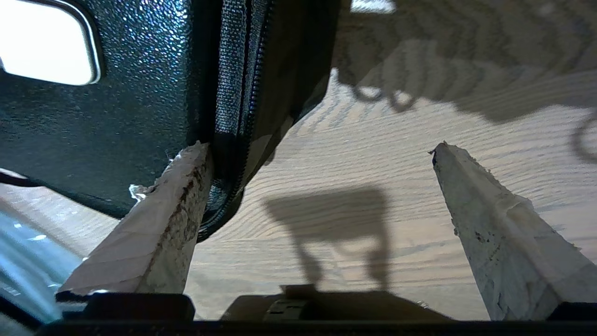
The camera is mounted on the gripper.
pixel <19, 232> z distance from camera	482 mm
pixel <421, 191> vs pixel <35, 20> farther	Pixel <421, 191>
d(pixel <390, 252>, pixel <421, 191>)	103 mm
spatial distance pixel <19, 232> to pixel <514, 60>	686 mm
